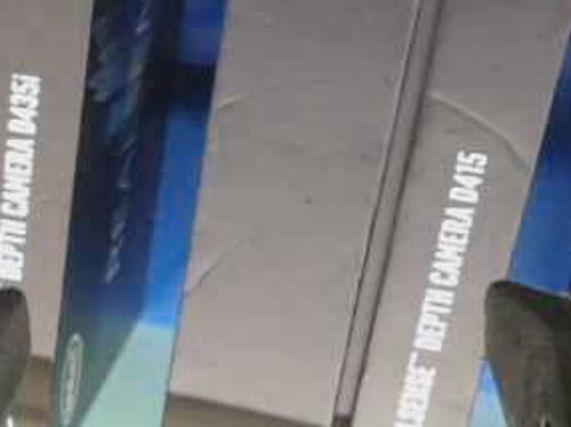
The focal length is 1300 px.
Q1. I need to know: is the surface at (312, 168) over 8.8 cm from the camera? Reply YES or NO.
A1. YES

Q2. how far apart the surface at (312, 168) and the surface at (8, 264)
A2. About 5.8 cm

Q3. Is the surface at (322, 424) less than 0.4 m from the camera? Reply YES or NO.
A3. YES

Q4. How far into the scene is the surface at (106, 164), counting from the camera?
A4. About 25.0 cm

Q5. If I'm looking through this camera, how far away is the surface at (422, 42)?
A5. About 20.7 cm

